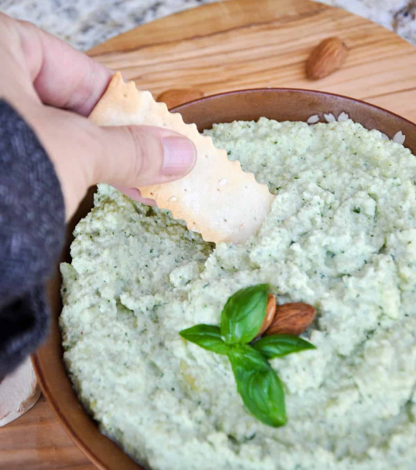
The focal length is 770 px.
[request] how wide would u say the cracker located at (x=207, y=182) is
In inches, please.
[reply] My estimate is 1.2 inches.
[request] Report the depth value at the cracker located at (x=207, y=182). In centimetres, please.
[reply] 28.3 centimetres or so.
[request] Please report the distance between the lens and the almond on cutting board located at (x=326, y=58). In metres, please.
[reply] Somewhere near 0.351 metres.
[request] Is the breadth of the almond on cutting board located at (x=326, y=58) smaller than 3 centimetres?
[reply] Yes.
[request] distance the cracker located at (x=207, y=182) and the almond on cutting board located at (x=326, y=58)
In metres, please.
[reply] Looks like 0.106 metres.
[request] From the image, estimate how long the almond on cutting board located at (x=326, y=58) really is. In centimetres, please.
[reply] Looks like 2.3 centimetres.
